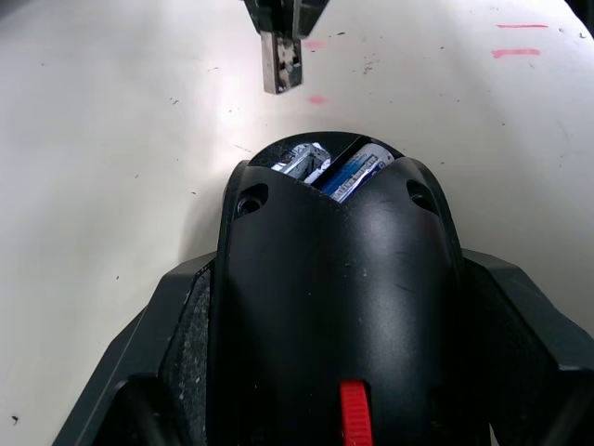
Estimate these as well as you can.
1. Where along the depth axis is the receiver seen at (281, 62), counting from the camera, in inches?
3.4
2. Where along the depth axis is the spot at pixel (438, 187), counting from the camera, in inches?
3.8
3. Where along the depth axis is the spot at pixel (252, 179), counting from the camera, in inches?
3.7
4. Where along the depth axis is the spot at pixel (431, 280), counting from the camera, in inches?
3.1
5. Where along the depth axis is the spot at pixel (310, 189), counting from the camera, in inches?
3.5
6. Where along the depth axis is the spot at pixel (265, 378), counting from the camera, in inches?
2.7
